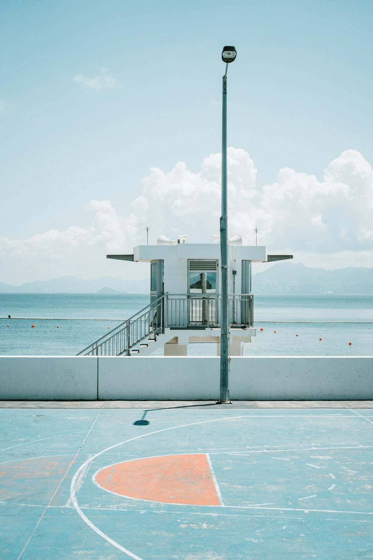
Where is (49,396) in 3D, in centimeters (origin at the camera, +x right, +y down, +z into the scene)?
(-363, 308, 1366)

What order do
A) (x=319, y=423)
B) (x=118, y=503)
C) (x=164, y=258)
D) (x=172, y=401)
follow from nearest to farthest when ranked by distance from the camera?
(x=118, y=503) → (x=319, y=423) → (x=172, y=401) → (x=164, y=258)

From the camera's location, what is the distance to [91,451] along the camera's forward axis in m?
9.27

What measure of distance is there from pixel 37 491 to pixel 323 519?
3.96 meters

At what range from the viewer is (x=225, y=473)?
8164 mm

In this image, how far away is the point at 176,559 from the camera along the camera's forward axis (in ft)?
17.9

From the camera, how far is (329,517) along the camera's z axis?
6.57 meters

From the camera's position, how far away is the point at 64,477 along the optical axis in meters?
7.95

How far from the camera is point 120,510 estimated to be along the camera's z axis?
6727 millimetres

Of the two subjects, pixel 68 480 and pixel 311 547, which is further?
pixel 68 480

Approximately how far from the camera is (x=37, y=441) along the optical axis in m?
9.92

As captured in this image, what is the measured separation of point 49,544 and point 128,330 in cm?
1254

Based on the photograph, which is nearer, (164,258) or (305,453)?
(305,453)

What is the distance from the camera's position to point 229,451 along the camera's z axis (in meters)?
9.31

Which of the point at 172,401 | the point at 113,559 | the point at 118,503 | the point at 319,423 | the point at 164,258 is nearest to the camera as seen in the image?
the point at 113,559

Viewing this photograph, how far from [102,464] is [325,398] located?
7517 millimetres

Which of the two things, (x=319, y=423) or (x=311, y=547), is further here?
(x=319, y=423)

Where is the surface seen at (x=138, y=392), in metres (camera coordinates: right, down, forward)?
(-1.28, 2.97, 13.71)

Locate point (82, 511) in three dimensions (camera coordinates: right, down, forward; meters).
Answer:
(-1.35, 2.99, 6.68)

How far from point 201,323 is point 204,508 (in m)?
14.0

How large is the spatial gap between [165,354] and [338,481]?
1453 cm

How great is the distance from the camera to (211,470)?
8.29 meters

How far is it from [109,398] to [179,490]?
6.48 metres
